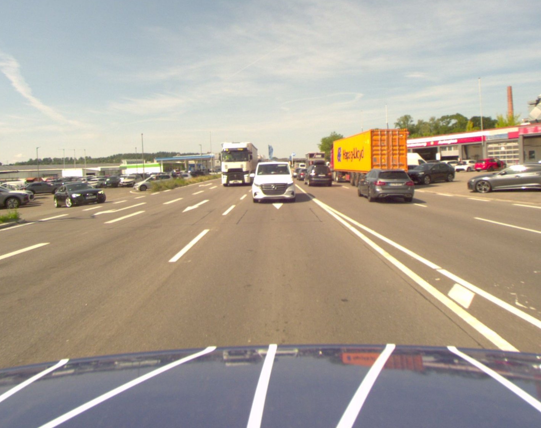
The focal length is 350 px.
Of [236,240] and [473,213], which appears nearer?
[236,240]

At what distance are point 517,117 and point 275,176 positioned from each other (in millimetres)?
64717

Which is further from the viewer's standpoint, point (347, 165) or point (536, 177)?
point (347, 165)

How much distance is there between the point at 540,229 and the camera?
9.22 m

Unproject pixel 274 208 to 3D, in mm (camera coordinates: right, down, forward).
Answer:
(177, -298, 14592)

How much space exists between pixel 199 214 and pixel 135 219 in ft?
7.45

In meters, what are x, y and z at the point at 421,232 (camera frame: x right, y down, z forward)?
(3.81, 0.43, 8.85)

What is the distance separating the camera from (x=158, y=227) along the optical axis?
10.8m

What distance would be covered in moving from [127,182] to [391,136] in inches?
1601

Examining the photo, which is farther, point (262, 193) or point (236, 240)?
point (262, 193)

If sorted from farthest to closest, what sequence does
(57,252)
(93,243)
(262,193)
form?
(262,193), (93,243), (57,252)

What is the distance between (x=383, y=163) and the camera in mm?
21546

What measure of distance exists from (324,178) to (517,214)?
15148mm

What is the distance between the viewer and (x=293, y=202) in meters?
16.5

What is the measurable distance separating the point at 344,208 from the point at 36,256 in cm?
1000

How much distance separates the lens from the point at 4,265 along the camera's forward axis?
711cm

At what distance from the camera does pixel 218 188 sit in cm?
2975

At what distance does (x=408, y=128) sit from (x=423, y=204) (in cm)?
804

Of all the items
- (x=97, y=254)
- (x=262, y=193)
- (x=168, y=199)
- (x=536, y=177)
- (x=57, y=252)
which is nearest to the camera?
(x=97, y=254)

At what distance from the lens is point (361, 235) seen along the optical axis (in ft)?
27.6

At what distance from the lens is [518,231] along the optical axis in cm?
898

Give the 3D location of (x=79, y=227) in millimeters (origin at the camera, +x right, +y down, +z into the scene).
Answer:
(-6231, 401, 11570)

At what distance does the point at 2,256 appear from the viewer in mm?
7842
